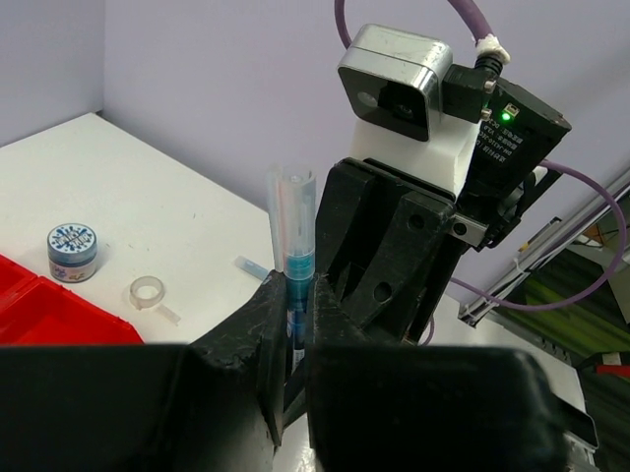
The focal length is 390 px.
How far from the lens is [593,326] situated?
263.1 cm

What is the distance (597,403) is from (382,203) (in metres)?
2.652

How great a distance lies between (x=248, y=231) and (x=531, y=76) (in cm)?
58.0

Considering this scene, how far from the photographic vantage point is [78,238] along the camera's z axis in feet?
1.886

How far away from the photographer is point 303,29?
0.683m

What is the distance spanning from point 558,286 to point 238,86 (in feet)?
9.544

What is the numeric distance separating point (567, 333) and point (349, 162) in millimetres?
2839

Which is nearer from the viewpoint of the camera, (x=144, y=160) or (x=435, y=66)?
(x=435, y=66)

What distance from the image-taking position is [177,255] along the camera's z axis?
2.333ft

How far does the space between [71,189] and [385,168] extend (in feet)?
2.386

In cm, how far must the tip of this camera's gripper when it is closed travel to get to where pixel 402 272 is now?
4.7

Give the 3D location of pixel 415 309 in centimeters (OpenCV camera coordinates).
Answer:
(5.1, 3.5, 19.4)

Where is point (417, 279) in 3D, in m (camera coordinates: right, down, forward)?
(0.048, 0.019, 0.180)

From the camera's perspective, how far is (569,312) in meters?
2.645

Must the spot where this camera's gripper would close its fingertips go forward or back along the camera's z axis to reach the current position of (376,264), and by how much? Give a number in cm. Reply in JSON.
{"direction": "forward", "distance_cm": 2.2}

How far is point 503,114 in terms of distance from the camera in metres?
0.207

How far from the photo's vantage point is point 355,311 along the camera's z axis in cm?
17.2

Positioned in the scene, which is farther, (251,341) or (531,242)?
(531,242)

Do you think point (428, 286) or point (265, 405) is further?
point (428, 286)

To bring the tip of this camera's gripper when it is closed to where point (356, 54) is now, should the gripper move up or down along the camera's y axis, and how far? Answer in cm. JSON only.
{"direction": "up", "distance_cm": 9.1}

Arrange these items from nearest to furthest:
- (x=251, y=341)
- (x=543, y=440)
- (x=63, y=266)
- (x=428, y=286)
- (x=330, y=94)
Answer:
(x=543, y=440), (x=251, y=341), (x=428, y=286), (x=63, y=266), (x=330, y=94)

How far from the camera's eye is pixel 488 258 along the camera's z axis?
0.818 m

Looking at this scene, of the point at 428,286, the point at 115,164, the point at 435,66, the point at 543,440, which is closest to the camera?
the point at 543,440

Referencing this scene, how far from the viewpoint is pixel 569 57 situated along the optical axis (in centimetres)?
57.0

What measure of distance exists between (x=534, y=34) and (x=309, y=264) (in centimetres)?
62.8

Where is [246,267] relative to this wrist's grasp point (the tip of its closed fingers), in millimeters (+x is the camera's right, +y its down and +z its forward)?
(-126, 38, 598)

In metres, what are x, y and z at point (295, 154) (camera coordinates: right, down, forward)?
(-0.041, -0.182, 0.831)
